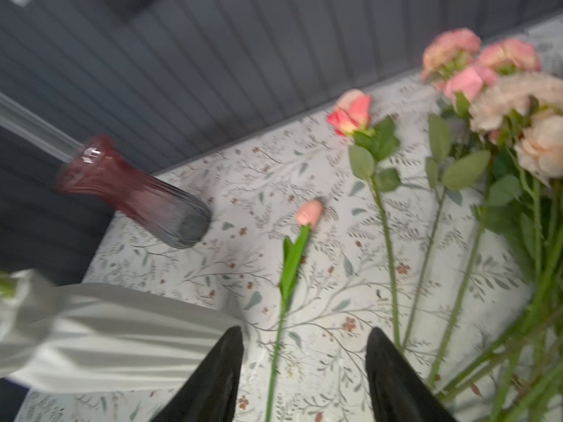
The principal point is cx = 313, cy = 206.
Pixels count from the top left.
State the position of the single pink bud relative to the fingertips of the gripper as x, y, z values in centimetres, with the camera axes being x forward, y right, z up.
(26.0, 1.0, 4.1)
How far is the white ribbed vase from the closed-fingertip point along each camera axis (x forward, y right, z up)? Report x, y, z in centimetres, measured from the fingertips.
(9.4, -15.6, -4.2)
